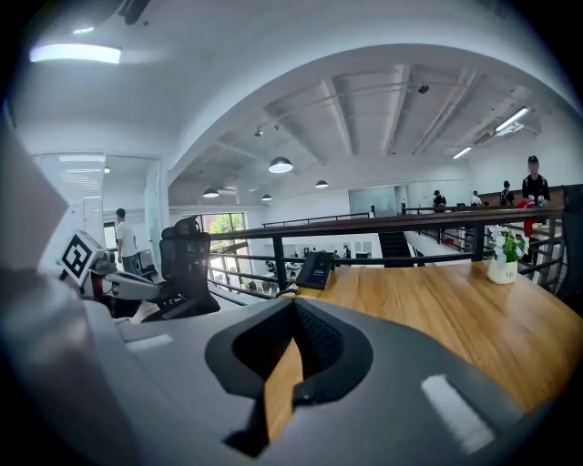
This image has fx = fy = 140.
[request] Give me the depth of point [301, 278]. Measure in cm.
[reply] 54.0 cm
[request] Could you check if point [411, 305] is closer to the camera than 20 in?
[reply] yes
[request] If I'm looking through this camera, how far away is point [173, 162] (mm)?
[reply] 1676 mm
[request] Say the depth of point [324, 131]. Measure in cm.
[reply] 355.5 cm
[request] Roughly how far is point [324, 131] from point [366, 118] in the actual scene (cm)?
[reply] 126.9 cm
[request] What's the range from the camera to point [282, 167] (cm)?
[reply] 269.3 cm
